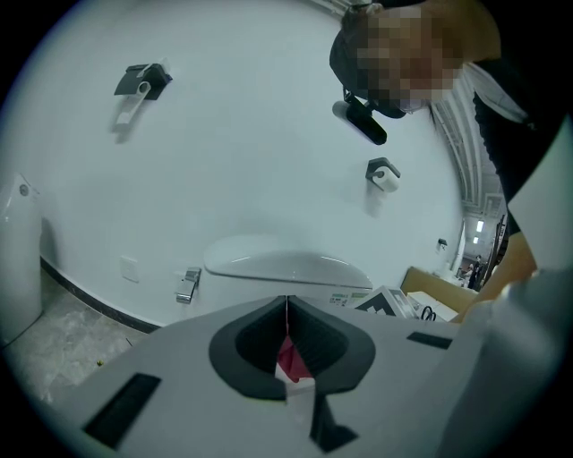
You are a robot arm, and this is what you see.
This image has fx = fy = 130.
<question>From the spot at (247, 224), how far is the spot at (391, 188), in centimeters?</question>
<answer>65.0 cm</answer>
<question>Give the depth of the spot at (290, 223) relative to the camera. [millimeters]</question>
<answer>508 mm</answer>
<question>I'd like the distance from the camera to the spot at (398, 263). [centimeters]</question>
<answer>81.5 cm</answer>
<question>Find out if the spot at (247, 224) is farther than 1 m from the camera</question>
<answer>no</answer>
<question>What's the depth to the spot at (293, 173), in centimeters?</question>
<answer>47.5 cm</answer>
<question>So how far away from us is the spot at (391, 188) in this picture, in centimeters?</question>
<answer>51.5 cm</answer>
